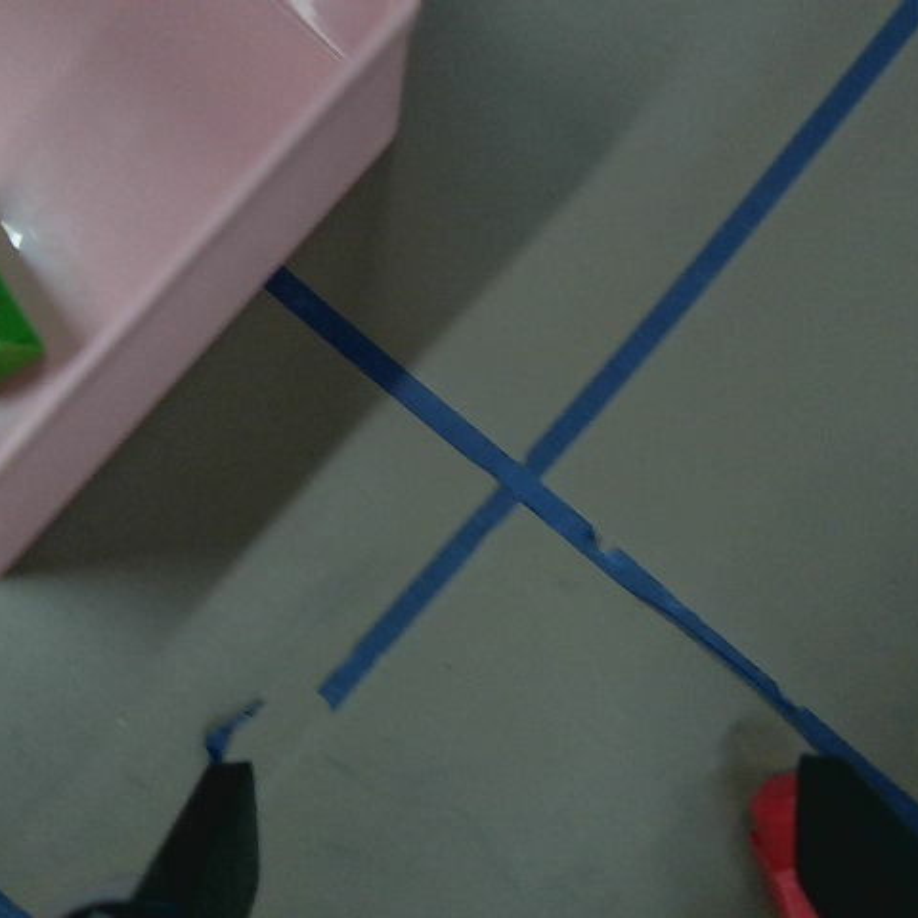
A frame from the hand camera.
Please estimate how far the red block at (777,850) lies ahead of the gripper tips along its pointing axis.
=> The red block at (777,850) is 12.5 cm ahead.
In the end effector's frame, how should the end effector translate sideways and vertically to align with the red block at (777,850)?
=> Move 9.4 cm to the right and 8.6 cm down.
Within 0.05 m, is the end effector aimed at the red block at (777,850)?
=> Nope
